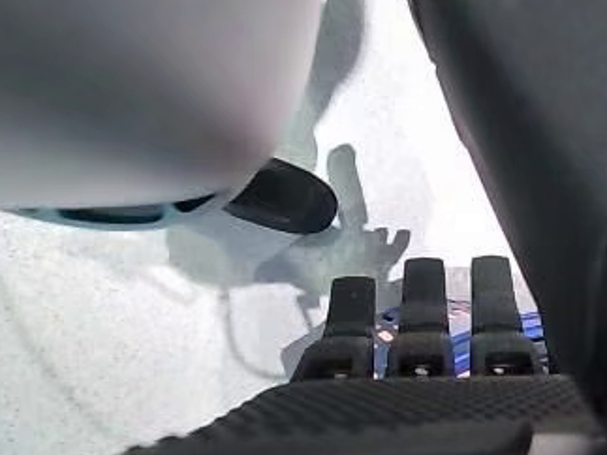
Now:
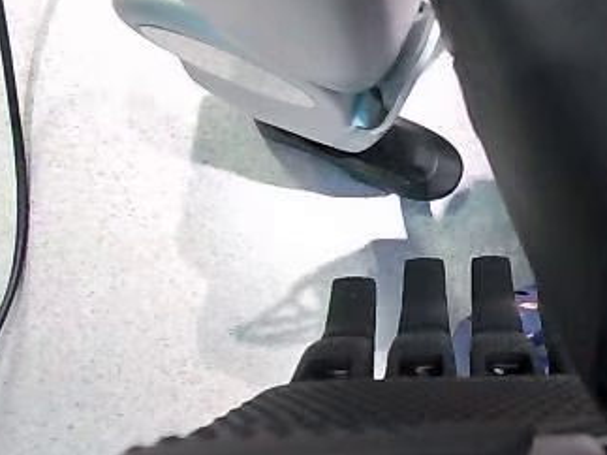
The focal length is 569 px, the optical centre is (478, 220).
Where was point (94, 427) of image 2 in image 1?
out of view
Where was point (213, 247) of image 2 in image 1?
[96, 284]
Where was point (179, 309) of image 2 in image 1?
[65, 342]
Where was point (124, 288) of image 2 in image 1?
[9, 325]
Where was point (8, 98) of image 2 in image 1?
out of view
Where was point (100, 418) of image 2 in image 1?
out of view
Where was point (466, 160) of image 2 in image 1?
[339, 199]
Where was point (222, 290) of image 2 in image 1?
[107, 323]
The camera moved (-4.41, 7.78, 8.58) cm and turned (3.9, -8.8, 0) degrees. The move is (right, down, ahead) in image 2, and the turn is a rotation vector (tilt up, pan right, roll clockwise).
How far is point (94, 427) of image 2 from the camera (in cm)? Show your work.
Match in image 1: out of view, so can't triangulate
Estimated depth ≈ 50.6 cm
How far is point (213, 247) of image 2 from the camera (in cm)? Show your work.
Match in image 1: (96, 284)
Lens distortion: small
Corrected for the turn = (96, 284) rotated by (-3.9, 8.8, 0) degrees = (209, 317)
Parallax in y = 317 − 247 = 70 px
Pixels from centre = 317 − 220 = 97 px
Depth = (focal length × move down − pixels from centre × move ahead) / parallax = (569 × 7.78 − 97 × 8.58) / 70 = (4426.82 − 832.26) / 70 = 3594.56 / 70 = 51.4 cm
